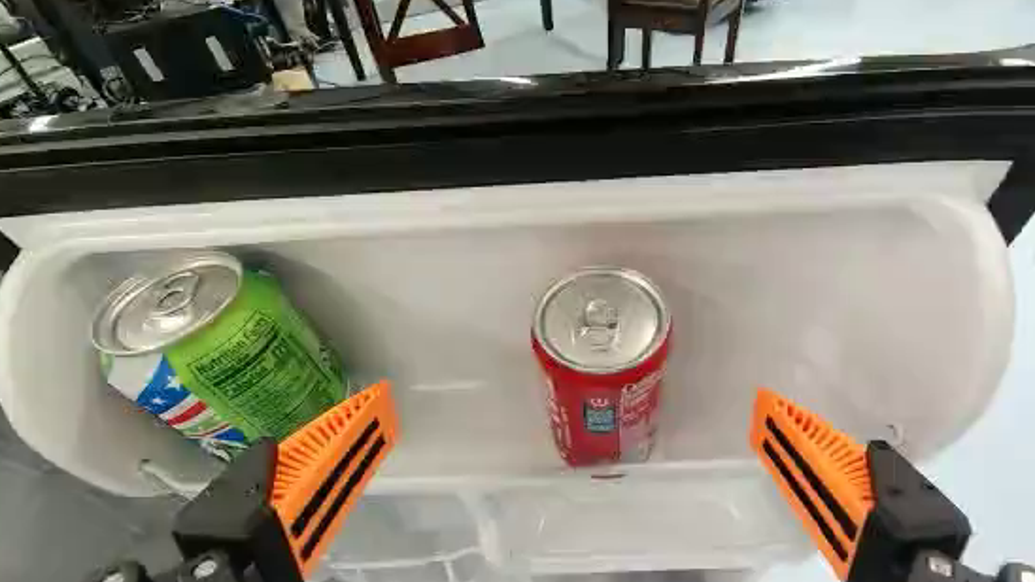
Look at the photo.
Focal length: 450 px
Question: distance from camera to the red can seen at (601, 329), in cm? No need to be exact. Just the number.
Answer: 18

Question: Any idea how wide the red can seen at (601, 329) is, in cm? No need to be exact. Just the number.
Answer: 5

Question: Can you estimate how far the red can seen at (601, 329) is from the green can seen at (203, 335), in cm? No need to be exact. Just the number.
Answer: 15

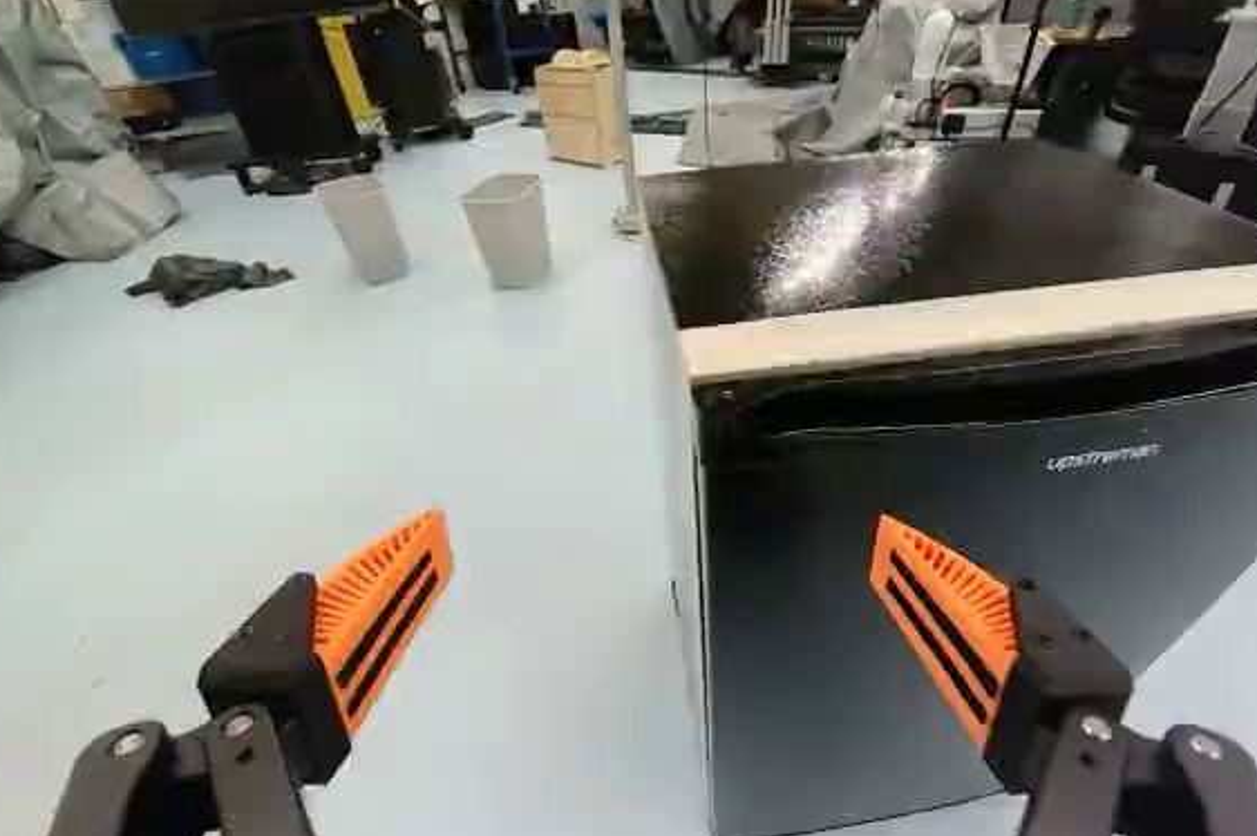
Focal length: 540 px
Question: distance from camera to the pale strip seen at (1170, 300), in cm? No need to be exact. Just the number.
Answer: 33

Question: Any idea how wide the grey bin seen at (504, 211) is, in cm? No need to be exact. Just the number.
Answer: 27

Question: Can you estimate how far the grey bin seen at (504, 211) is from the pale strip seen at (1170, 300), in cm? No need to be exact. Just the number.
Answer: 197

